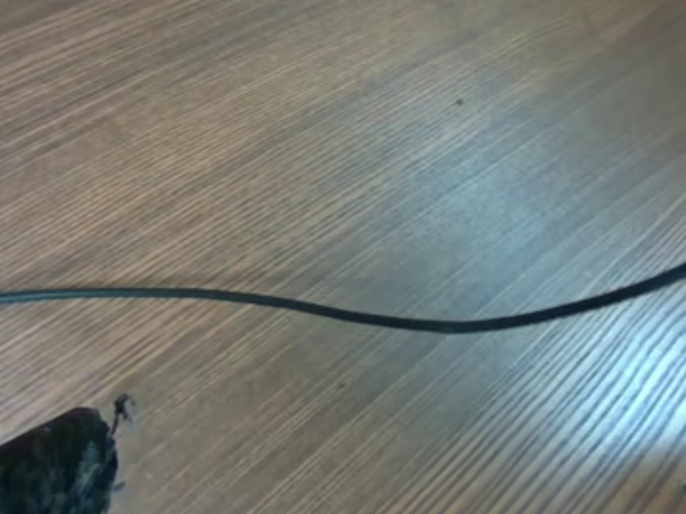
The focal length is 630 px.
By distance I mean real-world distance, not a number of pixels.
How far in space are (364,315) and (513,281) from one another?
0.095m

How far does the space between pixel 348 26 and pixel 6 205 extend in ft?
0.626

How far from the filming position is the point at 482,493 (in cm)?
33.1

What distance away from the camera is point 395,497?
315 mm

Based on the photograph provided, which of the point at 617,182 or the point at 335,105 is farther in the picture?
the point at 617,182

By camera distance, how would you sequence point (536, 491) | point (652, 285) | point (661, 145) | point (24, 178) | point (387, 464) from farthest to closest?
point (661, 145), point (652, 285), point (536, 491), point (387, 464), point (24, 178)

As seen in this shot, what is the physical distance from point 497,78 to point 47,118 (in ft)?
0.811

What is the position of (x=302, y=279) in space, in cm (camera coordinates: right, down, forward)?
(-1.9, 1.1, 31.5)

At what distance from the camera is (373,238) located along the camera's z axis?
33.1cm

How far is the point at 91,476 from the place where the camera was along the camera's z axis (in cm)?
9.6

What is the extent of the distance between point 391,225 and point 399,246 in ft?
0.040

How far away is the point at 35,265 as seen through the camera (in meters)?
0.277

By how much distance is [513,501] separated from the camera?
33.7 centimetres

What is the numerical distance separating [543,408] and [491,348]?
4.8 centimetres

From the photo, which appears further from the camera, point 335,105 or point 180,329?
point 335,105

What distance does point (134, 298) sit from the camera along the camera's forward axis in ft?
0.943

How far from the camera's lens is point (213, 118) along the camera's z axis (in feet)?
1.022

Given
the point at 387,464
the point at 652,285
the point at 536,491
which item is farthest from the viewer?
the point at 652,285

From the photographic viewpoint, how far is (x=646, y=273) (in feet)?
1.298

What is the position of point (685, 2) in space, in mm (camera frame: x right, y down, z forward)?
(269, -200, 455)

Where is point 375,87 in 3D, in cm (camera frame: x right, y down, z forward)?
(1.9, -9.4, 34.5)

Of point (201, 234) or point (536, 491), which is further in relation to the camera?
point (536, 491)

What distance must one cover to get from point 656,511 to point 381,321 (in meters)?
0.215
